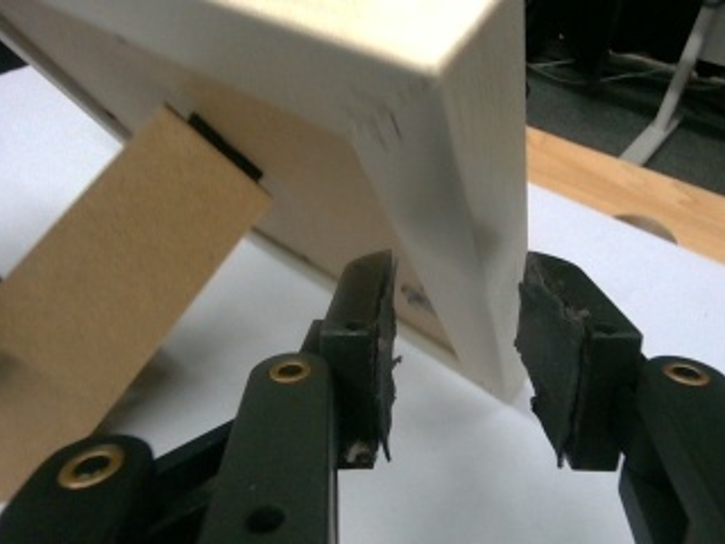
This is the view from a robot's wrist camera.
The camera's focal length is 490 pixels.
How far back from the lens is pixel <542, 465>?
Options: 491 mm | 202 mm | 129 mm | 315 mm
202 mm
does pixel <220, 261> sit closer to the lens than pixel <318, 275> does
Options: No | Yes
Yes
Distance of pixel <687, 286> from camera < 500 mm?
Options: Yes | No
Yes
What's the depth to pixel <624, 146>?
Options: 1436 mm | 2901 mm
1436 mm
